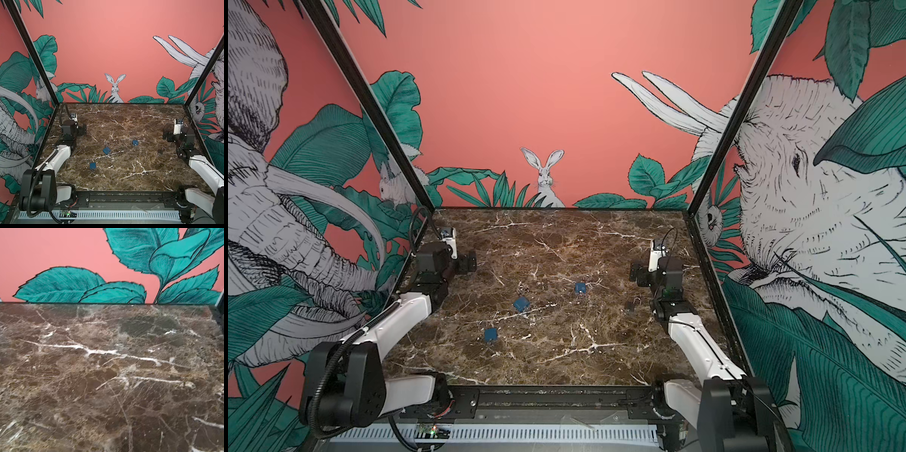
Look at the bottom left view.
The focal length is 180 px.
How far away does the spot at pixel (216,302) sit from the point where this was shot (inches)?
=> 20 in
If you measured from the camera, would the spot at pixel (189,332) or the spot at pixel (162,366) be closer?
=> The spot at pixel (162,366)
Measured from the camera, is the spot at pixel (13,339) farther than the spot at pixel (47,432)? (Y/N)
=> Y
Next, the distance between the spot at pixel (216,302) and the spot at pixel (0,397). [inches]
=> 21 in
